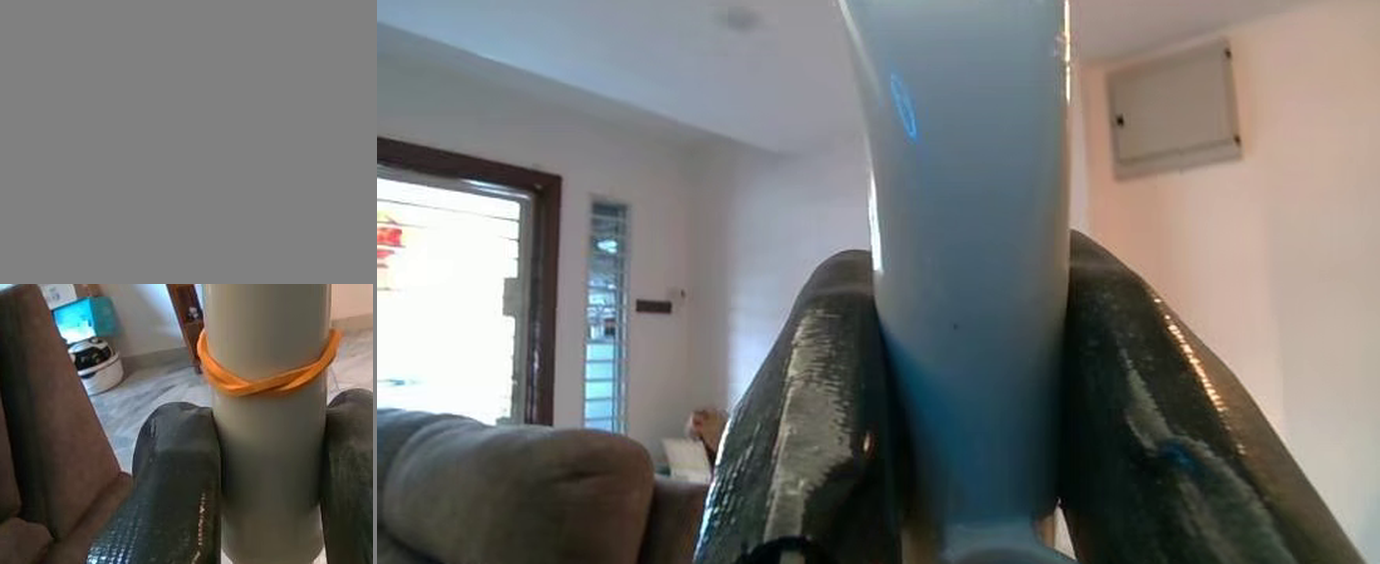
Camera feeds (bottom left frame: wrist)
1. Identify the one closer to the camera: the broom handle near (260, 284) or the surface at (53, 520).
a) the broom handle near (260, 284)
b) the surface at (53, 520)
a
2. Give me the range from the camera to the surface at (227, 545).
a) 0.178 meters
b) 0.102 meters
b
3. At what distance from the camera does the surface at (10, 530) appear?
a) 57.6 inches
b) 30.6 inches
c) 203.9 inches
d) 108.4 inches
b
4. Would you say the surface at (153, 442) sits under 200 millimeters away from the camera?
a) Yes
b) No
a
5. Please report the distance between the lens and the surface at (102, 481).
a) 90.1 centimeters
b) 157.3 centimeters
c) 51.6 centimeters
a
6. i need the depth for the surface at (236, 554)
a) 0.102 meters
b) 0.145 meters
a
